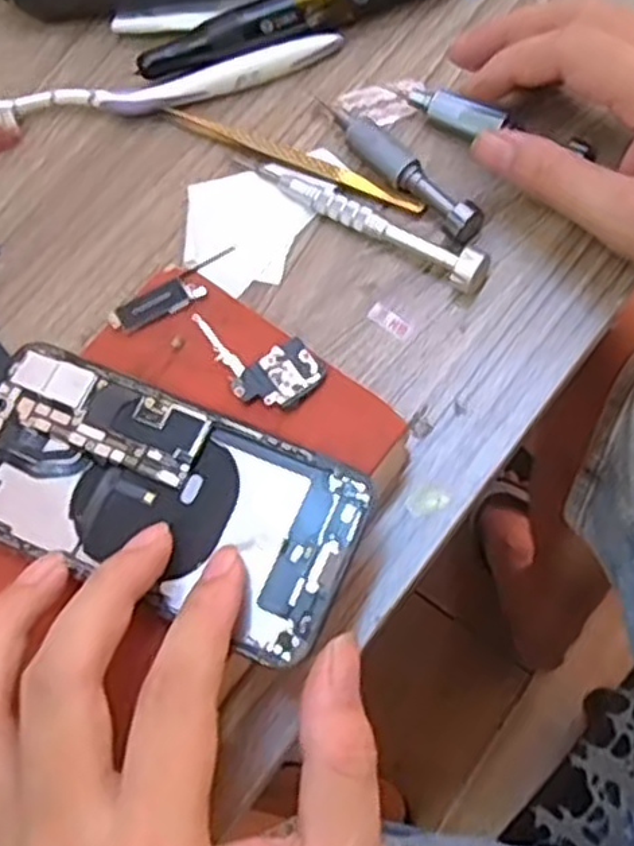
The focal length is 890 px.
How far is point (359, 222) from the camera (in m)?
0.369
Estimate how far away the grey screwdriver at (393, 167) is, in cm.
38.6
